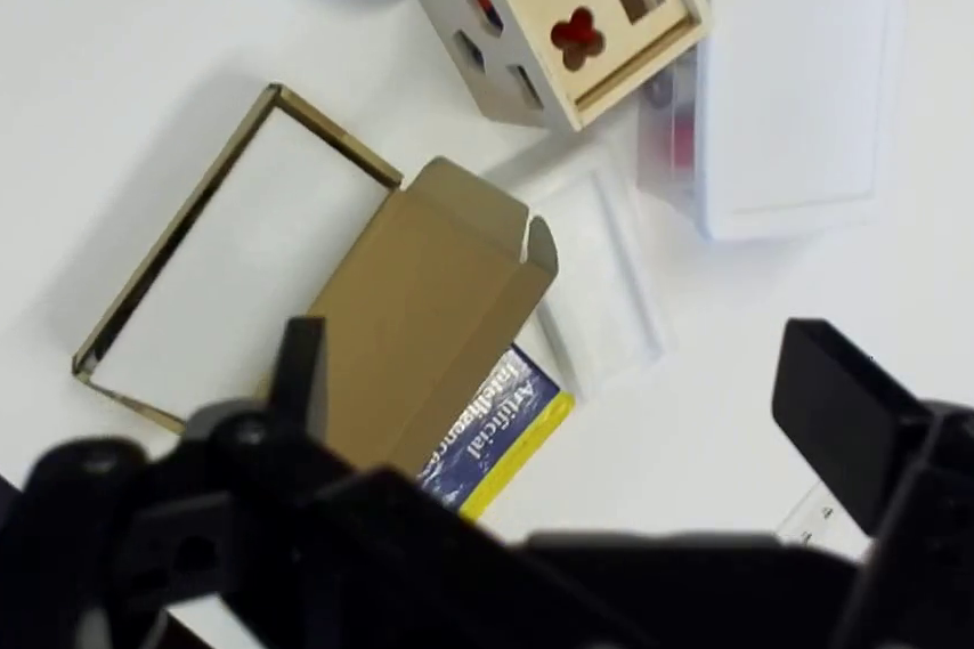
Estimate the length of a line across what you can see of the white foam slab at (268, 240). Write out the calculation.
Real size ≈ 24.0 cm
Endpoints: (156, 406), (331, 149)
Apparent size = √((331 - 156)² + (406 - 149)²) = 311 px
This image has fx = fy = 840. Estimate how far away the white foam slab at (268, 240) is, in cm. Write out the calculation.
Distance = focal length · real size / apparent size = 840 · 24.0 / 311 = 64.8 cm
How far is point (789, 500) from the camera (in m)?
0.986
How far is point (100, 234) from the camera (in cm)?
64.3
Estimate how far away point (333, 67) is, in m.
0.684
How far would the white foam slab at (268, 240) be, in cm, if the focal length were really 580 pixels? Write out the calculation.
Distance = focal length · real size / apparent size = 580 · 24.0 / 311 = 44.8 cm
